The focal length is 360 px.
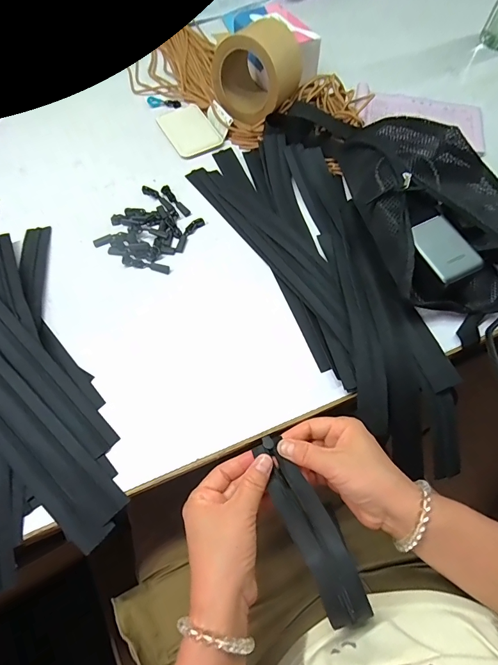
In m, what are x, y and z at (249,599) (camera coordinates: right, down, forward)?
(0.001, 0.208, 0.283)

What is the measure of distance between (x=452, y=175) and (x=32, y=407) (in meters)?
0.542

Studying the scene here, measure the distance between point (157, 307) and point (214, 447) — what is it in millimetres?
169

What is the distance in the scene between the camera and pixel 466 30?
0.668 meters

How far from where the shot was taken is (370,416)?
1.175 ft

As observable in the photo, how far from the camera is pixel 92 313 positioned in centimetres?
40.6

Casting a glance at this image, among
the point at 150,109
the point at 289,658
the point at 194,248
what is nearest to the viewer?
the point at 289,658

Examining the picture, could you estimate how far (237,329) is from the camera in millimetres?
409

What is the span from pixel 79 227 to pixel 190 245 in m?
0.145

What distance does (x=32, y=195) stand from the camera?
489 millimetres

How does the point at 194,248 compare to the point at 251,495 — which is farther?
the point at 194,248

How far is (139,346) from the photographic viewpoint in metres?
0.396

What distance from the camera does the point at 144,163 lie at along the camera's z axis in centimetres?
51.4

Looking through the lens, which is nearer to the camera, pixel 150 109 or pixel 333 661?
pixel 333 661

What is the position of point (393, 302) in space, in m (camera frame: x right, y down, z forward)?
(0.162, -0.034, 0.405)

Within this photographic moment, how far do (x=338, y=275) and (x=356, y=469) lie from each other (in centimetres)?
21.5

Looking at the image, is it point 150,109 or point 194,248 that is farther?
point 150,109

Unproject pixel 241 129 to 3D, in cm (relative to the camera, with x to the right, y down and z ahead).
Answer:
(-1.1, -29.3, 52.2)

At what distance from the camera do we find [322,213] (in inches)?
18.35

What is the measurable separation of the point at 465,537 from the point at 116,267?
430mm

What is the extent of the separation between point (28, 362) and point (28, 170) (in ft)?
1.041

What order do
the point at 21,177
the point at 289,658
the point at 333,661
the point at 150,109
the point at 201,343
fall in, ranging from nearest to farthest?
1. the point at 333,661
2. the point at 289,658
3. the point at 201,343
4. the point at 21,177
5. the point at 150,109

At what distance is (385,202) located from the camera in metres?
0.408
